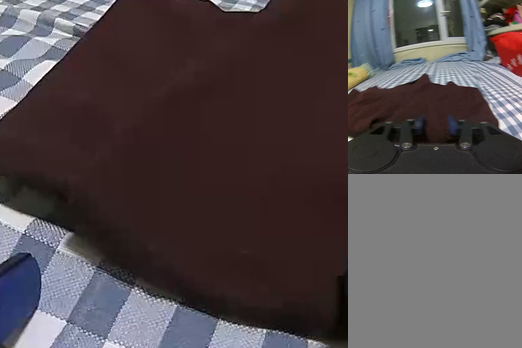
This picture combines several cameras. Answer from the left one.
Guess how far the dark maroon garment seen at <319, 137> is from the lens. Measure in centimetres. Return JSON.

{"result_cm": 20.5}

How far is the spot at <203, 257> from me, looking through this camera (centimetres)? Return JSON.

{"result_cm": 15.5}

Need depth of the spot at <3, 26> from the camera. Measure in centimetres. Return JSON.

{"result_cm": 31.0}

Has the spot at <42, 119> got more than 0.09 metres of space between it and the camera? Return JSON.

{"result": true}

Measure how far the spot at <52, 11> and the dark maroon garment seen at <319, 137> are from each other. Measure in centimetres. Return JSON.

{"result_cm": 24.2}

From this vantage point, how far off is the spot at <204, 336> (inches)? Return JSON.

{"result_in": 5.7}

